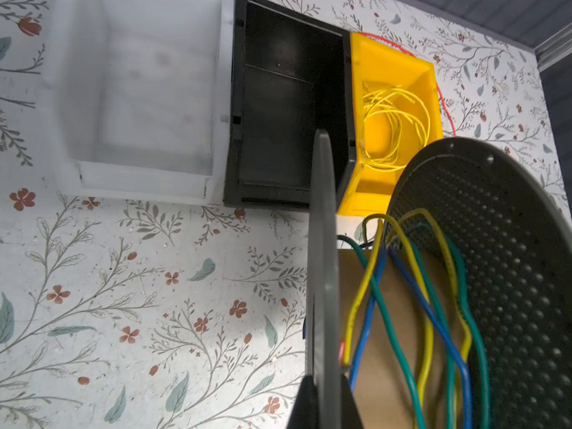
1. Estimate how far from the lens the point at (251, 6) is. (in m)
0.282 metres.
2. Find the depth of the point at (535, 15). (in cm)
53.1 centimetres.
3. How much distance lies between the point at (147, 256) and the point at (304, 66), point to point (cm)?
26.4 centimetres.
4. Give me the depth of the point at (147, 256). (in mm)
281 millimetres.
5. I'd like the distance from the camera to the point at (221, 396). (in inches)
10.7 inches.
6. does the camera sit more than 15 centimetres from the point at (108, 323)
Yes.
